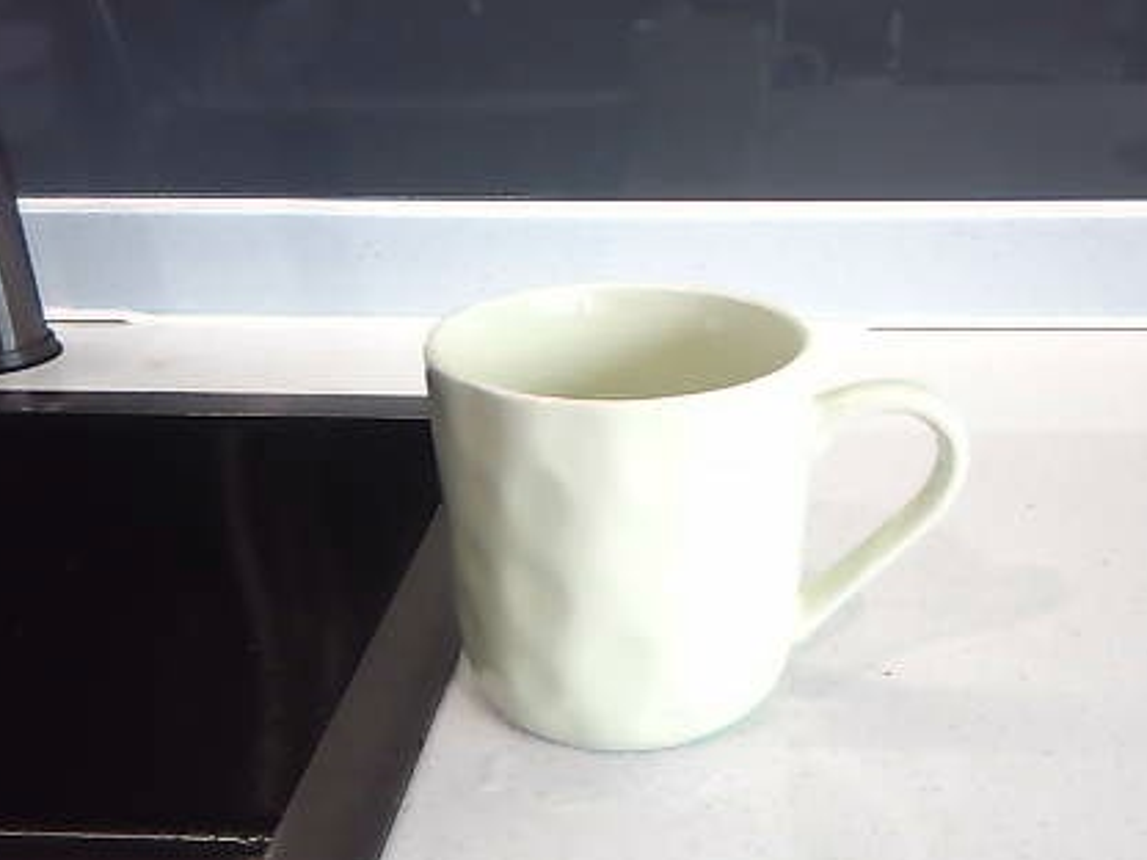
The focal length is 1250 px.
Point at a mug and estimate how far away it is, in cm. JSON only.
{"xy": [627, 431], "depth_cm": 25.6}
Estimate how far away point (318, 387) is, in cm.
52.4
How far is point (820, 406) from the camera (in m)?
0.292
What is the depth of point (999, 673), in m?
0.330
